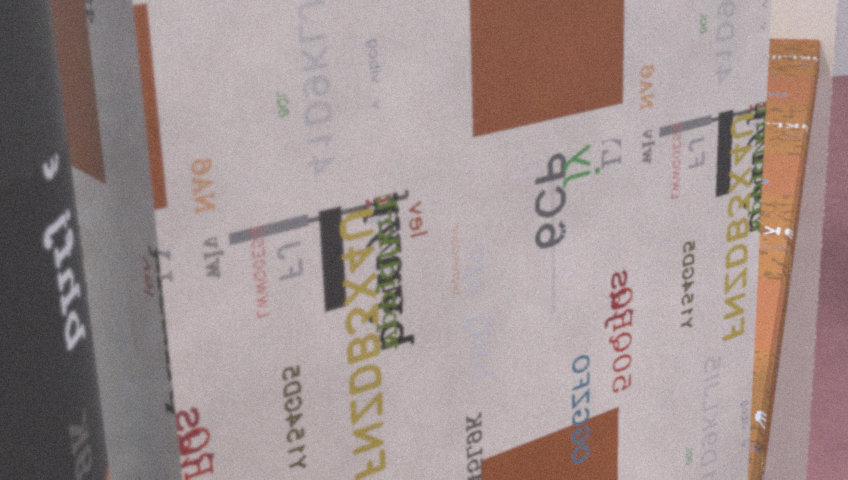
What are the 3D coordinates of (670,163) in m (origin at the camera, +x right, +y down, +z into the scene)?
(0.056, -0.017, 0.313)

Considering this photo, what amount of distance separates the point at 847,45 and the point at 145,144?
4190 mm

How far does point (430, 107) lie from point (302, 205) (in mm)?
33

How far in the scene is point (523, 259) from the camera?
293mm

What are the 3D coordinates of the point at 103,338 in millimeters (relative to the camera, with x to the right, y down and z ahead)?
(-64, 20, 274)

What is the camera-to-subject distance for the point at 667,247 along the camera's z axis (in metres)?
0.320

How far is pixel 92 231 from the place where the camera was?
10.46 inches

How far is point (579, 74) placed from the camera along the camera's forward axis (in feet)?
0.950

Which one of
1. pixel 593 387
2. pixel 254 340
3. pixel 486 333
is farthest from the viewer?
pixel 593 387

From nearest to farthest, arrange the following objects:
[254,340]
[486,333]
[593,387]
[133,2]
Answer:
[133,2] → [254,340] → [486,333] → [593,387]

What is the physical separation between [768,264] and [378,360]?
351 mm

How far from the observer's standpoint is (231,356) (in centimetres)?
25.6

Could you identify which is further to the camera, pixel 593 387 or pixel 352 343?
pixel 593 387

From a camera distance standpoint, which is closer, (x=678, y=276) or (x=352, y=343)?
(x=352, y=343)

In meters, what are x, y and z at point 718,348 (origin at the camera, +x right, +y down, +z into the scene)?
(0.073, 0.027, 0.340)

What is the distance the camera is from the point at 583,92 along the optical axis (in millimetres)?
291

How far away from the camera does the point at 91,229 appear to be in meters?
0.266

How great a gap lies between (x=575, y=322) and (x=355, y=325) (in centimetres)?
6.0

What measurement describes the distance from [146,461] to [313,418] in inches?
1.33

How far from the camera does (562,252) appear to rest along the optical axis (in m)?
0.300

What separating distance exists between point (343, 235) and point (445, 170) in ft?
0.085

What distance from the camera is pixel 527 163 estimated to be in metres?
0.287
